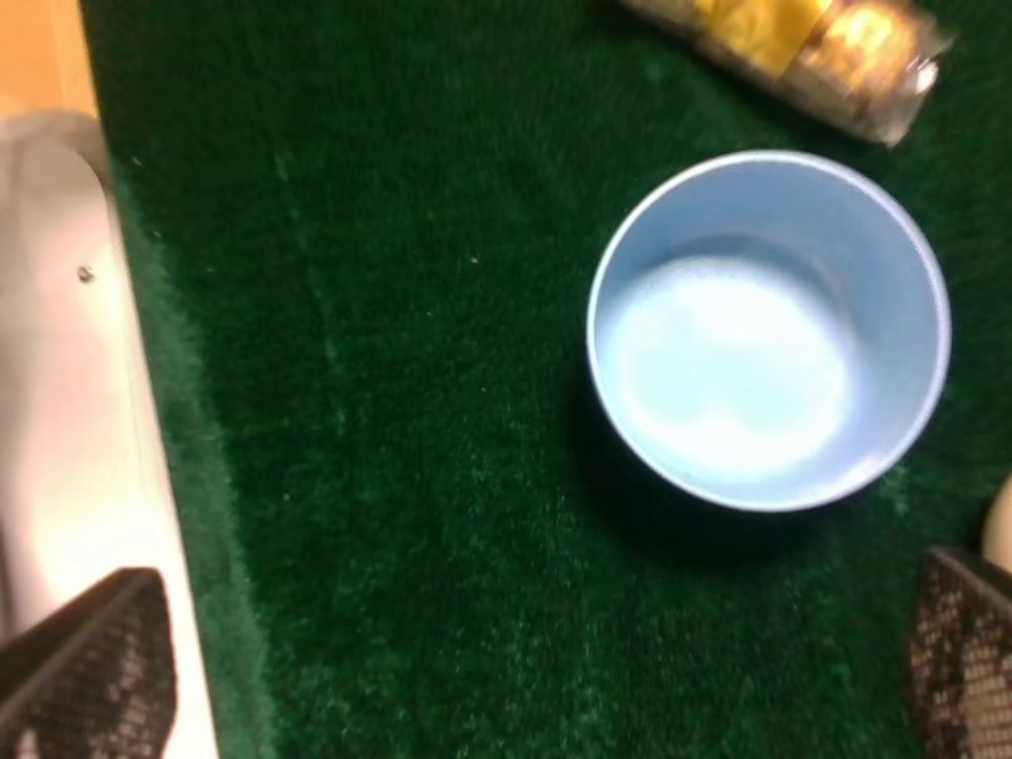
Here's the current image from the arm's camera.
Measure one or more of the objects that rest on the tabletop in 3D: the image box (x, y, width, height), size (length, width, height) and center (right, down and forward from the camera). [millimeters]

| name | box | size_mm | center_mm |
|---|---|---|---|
| light blue cup | [587, 152, 363, 360] | [112, 105, 56] | [86, -15, 333] |

